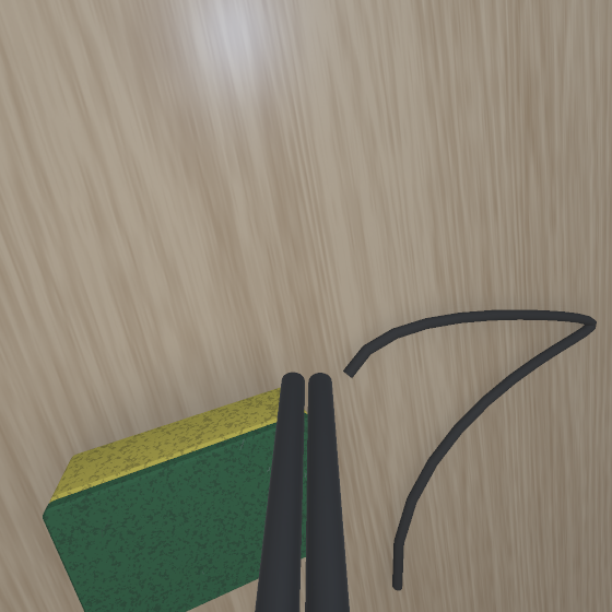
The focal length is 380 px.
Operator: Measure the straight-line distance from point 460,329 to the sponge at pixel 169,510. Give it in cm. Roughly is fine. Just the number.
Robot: 17
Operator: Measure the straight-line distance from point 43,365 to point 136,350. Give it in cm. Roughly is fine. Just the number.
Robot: 4
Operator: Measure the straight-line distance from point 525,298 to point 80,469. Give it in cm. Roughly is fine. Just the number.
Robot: 24
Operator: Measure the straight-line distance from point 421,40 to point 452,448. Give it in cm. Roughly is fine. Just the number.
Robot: 22
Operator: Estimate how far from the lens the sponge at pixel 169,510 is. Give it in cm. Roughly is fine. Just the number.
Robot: 14
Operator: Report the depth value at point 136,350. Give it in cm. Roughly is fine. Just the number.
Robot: 16
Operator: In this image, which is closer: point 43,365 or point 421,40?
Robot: point 43,365
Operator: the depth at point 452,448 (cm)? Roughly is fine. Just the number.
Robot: 23
